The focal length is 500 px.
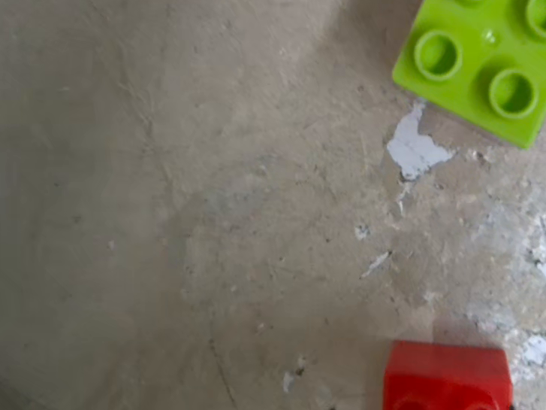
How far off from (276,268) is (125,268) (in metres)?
0.04

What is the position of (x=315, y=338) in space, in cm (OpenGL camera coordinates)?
(1.3, -3.5, -15.1)

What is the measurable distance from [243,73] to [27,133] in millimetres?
68

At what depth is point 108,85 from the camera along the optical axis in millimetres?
165

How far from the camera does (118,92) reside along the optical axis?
0.538ft

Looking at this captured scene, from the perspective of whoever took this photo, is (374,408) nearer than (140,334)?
Yes

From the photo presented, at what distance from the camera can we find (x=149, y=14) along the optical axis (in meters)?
0.16

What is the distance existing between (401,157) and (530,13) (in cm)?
5.8

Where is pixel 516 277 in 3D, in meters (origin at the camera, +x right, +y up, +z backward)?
(0.066, -0.019, -0.128)

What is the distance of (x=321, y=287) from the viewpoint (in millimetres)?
148

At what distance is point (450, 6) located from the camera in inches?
3.65

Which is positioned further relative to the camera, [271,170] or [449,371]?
[271,170]

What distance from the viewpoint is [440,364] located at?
0.13 meters

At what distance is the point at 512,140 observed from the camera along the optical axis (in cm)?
9.1

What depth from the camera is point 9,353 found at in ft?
0.60

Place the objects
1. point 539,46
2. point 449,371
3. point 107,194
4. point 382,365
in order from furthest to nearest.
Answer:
point 107,194 > point 382,365 > point 449,371 > point 539,46

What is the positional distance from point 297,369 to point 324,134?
0.06 m

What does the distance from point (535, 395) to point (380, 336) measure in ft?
0.15

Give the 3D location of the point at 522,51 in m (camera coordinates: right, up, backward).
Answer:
(0.048, 0.028, -0.088)

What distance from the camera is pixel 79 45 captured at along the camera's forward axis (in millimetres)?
167

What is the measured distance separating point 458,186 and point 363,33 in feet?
0.16

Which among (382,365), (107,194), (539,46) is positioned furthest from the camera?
(107,194)

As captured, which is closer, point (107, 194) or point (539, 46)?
point (539, 46)
